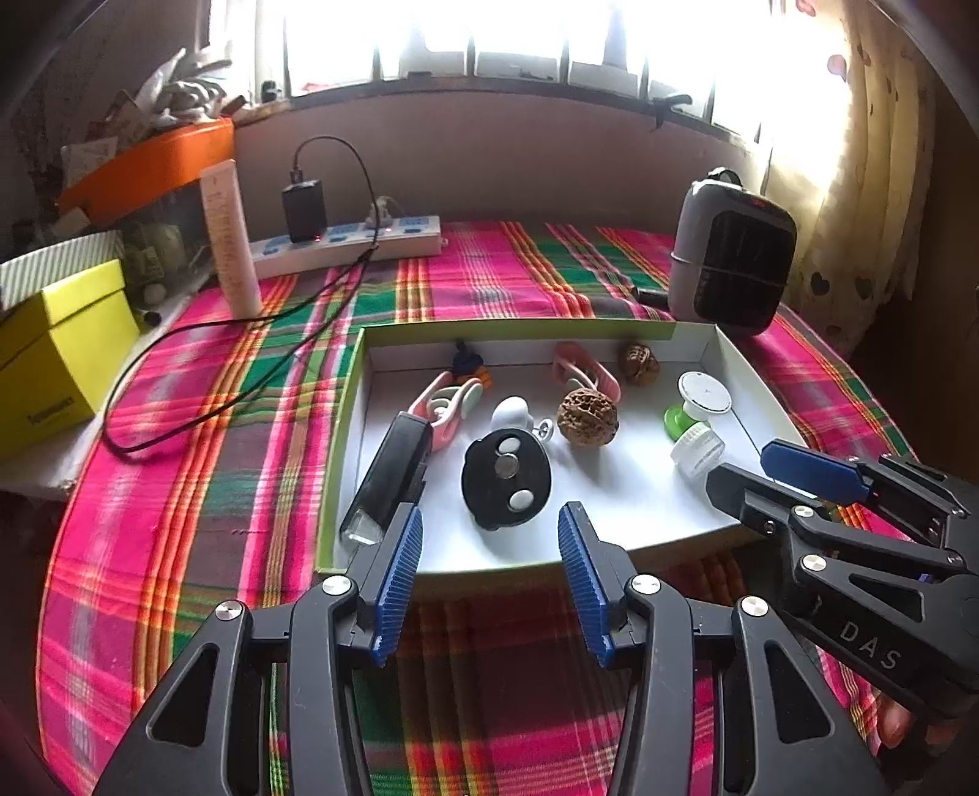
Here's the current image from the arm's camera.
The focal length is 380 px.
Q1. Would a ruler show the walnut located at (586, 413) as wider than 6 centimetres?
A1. Nope

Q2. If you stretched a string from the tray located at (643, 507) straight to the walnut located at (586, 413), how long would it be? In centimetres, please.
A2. My estimate is 5.5 centimetres.

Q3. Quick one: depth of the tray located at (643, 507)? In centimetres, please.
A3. I'd estimate 17.0 centimetres.

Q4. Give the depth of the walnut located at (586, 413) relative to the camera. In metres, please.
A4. Maybe 0.178 metres.

